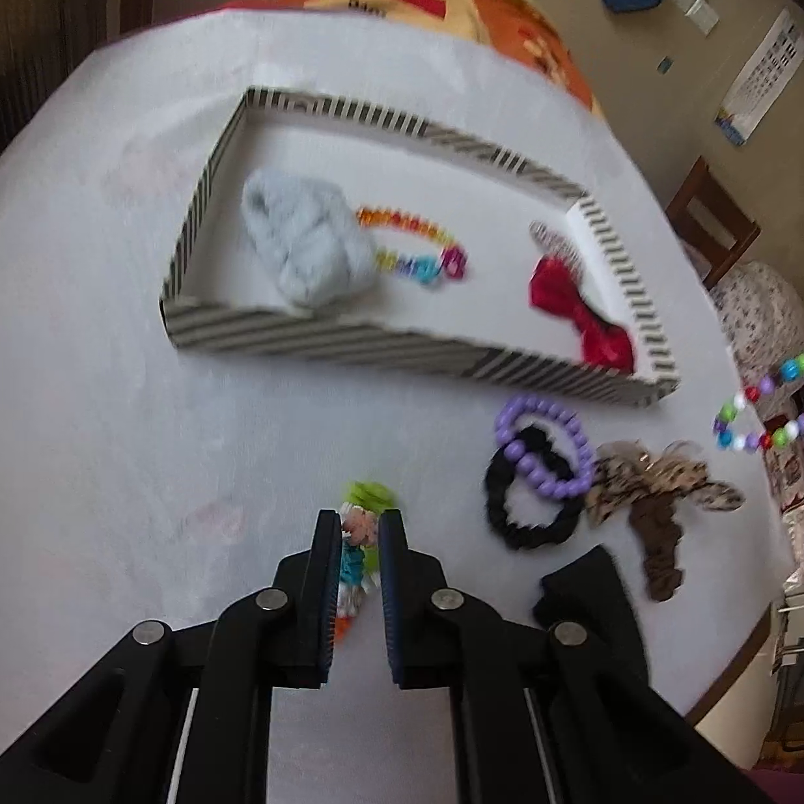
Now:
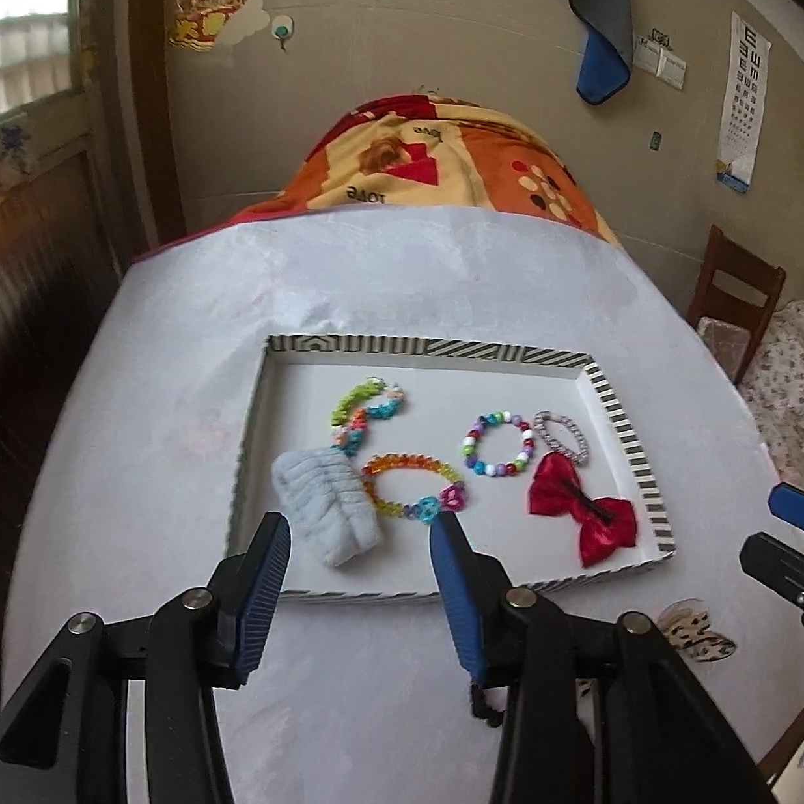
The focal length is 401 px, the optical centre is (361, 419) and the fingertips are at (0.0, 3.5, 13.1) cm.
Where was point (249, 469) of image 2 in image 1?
[206, 206]
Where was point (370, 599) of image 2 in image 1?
[363, 338]
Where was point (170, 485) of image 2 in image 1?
[102, 222]
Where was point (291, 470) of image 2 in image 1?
[273, 182]
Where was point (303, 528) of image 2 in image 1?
[277, 256]
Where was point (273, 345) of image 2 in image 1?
[251, 97]
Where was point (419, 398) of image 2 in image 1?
[410, 175]
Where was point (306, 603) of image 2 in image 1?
[270, 349]
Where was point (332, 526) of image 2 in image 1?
[319, 247]
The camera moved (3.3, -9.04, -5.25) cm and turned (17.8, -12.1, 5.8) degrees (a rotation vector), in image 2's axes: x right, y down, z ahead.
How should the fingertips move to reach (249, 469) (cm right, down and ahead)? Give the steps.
Match in image 1: (206, 206)
Lens distortion: too large to triangulate
Estimated depth ≈ 28.7 cm
Right of the camera ≈ -8.3 cm
Down from the camera ≈ 3.7 cm
From the fingertips = (right, down, depth) − fingertips = (-8.3, 3.7, 28.7) − (0.0, 3.5, 13.1) = (-8.3, 0.2, 15.6) cm
Would the fingertips close on that exact spot? no
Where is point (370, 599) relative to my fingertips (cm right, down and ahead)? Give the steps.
Match in image 1: (363, 338)
Lens distortion: too large to triangulate
Estimated depth ≈ 22.0 cm
Right of the camera ≈ 0.5 cm
Down from the camera ≈ 10.7 cm
From the fingertips = (right, down, depth) − fingertips = (0.5, 10.7, 22.0) − (0.0, 3.5, 13.1) = (0.5, 7.2, 8.9) cm
Would the fingertips close on that exact spot? no
